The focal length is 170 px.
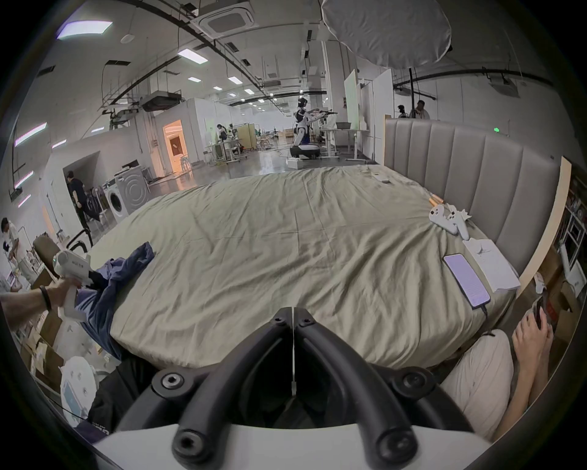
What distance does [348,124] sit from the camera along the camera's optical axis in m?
3.243

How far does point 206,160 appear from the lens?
5973 mm

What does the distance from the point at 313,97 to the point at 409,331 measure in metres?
8.001

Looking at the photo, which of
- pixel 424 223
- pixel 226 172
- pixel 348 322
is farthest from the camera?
pixel 226 172

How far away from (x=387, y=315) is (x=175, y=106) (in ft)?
28.400

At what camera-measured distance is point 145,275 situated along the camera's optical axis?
0.385 m

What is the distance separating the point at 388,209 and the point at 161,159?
28.044ft

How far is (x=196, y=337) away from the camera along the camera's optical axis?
24.8 cm

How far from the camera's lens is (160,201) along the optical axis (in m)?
1.019

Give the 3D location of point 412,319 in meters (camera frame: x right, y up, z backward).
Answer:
(0.210, -0.149, -0.235)

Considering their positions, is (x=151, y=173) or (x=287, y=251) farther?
(x=151, y=173)

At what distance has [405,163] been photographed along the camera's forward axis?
2.678ft

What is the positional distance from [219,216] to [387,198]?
68.3 cm

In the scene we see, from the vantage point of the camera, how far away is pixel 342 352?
0.205 feet

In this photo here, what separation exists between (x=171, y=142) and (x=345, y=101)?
7.005 m

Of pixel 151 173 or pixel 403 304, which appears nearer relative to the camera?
pixel 403 304

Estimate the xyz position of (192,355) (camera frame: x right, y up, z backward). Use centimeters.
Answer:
(-17.6, -20.8, -21.9)

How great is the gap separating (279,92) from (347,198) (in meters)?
7.749

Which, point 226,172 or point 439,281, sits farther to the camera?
point 226,172

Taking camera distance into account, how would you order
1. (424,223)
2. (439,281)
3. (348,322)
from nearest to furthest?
(348,322) < (439,281) < (424,223)

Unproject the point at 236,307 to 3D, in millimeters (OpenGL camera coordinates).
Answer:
(-111, -140, -306)

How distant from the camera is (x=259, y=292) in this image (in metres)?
0.335

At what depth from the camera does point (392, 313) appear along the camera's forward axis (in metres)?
0.255
